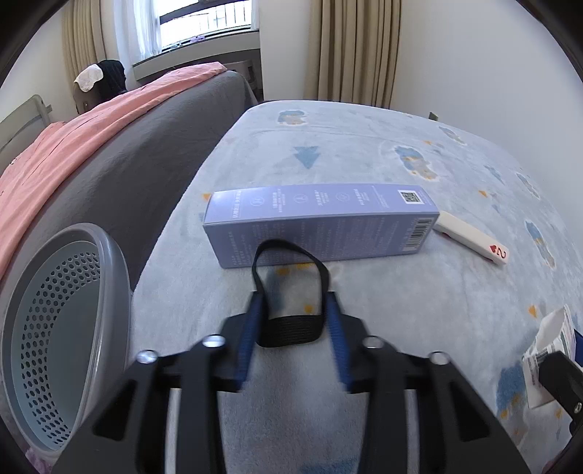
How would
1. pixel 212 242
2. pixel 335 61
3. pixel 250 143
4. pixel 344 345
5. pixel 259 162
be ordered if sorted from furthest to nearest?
pixel 335 61
pixel 250 143
pixel 259 162
pixel 212 242
pixel 344 345

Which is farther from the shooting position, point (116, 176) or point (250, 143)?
point (116, 176)

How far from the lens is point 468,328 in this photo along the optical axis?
0.12m

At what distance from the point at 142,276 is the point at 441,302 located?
22.5 centimetres

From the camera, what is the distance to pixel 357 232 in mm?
134

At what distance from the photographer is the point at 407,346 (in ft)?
0.38

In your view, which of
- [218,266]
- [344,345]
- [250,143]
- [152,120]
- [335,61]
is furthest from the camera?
[335,61]

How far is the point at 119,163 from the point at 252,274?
0.39 metres

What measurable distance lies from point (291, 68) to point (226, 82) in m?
1.09

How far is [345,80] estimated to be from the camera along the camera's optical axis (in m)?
1.33

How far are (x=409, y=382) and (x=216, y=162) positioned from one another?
10.65 inches

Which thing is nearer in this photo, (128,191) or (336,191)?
(336,191)

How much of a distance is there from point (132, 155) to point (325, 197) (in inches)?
16.76

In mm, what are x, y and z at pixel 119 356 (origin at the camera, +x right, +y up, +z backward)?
(-112, -69, -100)

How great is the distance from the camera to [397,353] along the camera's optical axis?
0.07 metres

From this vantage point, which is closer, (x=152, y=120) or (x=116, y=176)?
(x=116, y=176)

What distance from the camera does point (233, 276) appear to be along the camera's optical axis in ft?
0.49

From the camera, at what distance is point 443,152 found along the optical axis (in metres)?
0.28

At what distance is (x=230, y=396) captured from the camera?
0.10m

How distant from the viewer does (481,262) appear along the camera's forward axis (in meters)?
0.15

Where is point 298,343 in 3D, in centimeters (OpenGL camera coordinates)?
(0.3, -5.3, -11.9)

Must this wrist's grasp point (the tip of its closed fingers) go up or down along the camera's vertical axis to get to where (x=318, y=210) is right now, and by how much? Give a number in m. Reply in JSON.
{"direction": "up", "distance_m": 0.057}

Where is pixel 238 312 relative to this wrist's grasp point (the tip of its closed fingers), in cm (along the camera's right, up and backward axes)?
(-3.4, -0.4, -0.2)

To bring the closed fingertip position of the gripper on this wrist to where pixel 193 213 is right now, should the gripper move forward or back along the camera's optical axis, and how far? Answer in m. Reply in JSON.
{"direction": "forward", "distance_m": 0.058}

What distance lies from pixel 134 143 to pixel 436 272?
53.4 cm

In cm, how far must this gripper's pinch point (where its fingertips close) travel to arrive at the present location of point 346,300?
3.5

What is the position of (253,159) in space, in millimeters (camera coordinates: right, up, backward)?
(-46, 104, -244)
